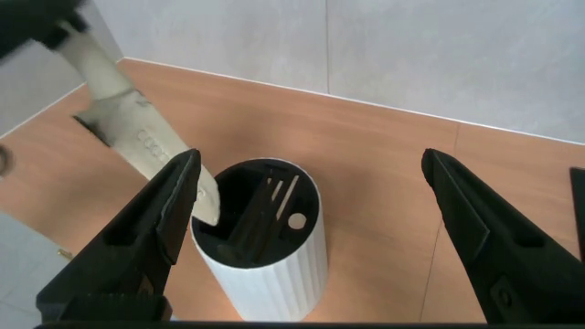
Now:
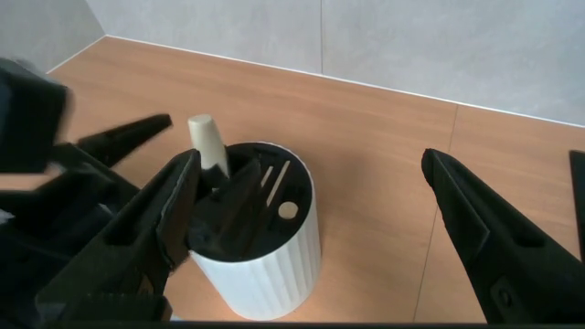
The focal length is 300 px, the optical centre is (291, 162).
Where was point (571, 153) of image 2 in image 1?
[572, 170]
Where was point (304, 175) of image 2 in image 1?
[312, 188]
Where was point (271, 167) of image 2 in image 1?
[281, 182]
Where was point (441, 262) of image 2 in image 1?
[445, 275]
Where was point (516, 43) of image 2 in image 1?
[514, 65]
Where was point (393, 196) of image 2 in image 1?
[397, 211]
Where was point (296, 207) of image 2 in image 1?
[304, 218]
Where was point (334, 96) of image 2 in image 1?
[340, 114]
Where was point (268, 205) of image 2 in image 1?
[278, 217]
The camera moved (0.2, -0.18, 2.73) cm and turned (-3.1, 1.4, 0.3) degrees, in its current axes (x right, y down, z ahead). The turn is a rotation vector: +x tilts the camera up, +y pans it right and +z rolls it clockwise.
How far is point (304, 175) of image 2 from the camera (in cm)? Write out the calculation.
In image 1: (312, 188)
Lens distortion: small
With the camera's turn undone = (312, 188) rotated by (3.1, -1.4, -0.3) degrees = (305, 172)
Disparity in y = 172 − 175 = -3 px, too small to triangulate
Depth ≈ 32.8 cm
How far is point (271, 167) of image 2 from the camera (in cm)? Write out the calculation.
In image 1: (281, 182)
Lens distortion: small
With the camera's turn undone = (281, 182) rotated by (3.1, -1.4, -0.3) degrees = (274, 166)
Disparity in x = 274 − 271 = 3 px, too small to triangulate
Depth ≈ 33.8 cm
